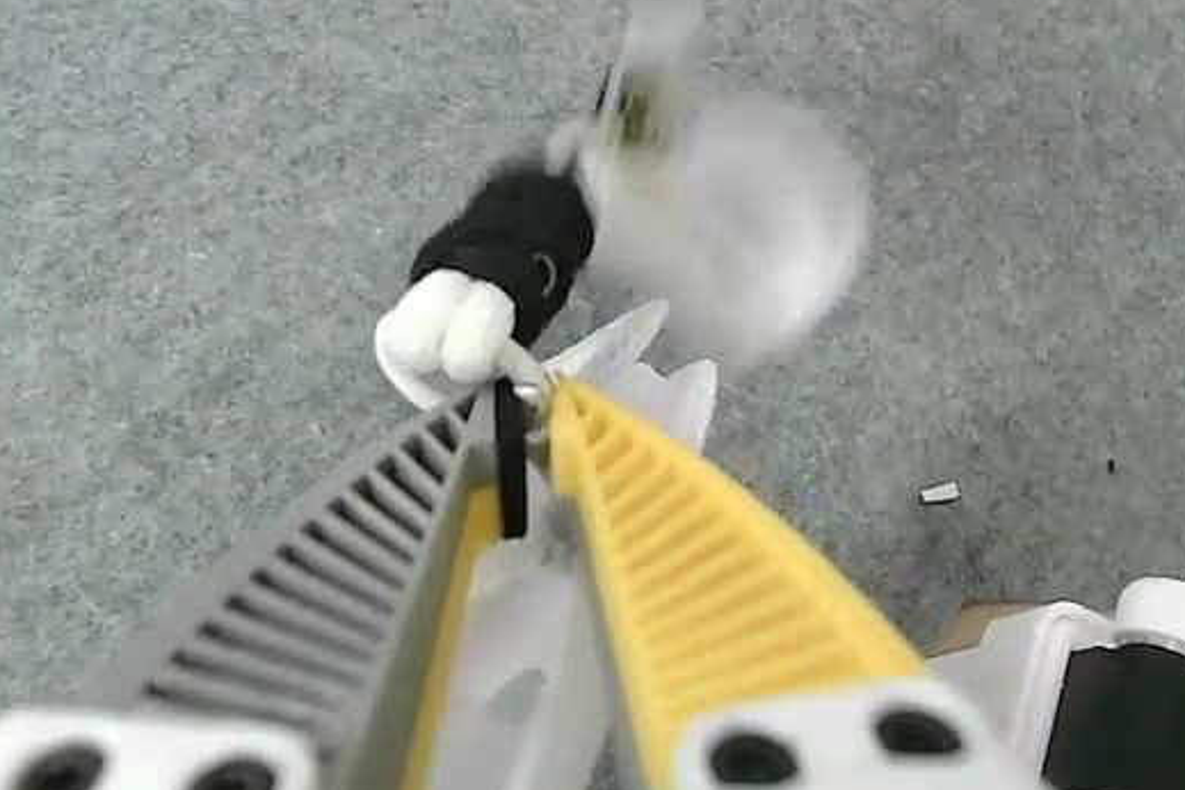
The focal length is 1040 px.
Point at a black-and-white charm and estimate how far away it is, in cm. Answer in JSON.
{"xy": [508, 250], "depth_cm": 14.4}
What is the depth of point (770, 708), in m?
0.075
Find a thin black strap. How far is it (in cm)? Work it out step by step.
Position in the image: (512, 487)
Opposite edges: (511, 382), (511, 539)
Apparent size = 539 − 382 = 157 px
Actual size ≈ 1.9 cm
Depth = focal length × actual size ÷ apparent size = 1040 × 1.9 ÷ 157 = 12.6 cm
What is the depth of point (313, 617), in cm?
8.9
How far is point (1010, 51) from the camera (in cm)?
44.4
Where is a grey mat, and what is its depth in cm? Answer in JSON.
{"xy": [208, 53], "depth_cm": 38.8}
